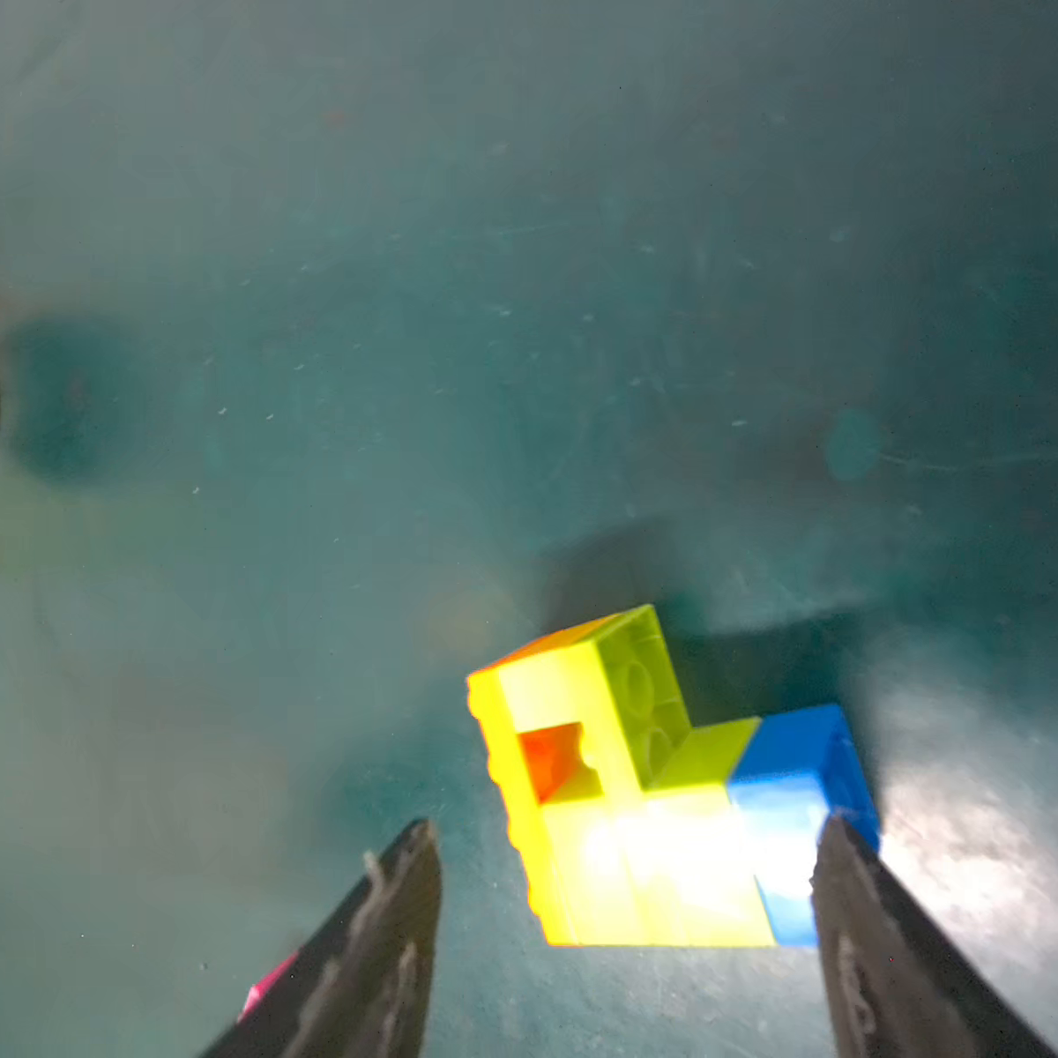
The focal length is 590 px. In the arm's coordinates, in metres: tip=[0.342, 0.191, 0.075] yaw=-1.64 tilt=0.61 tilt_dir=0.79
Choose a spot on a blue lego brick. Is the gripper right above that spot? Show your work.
Blue lego brick: at (794, 780)
Spot straight below the gripper: (693, 762)
Error right in the image ≈ 0.022 m
Error up in the image ≈ 0.005 m, ignoring height (the point only appears below the landing spot because of the viewpoint)
Image right, in the arm's axes = (cos(yaw), sin(yaw)) = (cos(-1.64), sin(-1.64)) = (-0.069, -0.998)
Image up, in the arm's axes = (-sin(yaw), cos(yaw)) = (0.998, -0.069)
Move = error right * image right + error up * image up = 0.022 * (-0.069, -0.998) + 0.005 * (0.998, -0.069) = (0.003, -0.022) m
Goal = tip + move = (0.342, 0.191) + (0.003, -0.022) = (0.345, 0.169) m
Length of the move = sqrt(0.003^2 + (-0.022)^2) = 0.022 m
Lined up (within 0.02 m)? 0.022 >= 0.02, so no
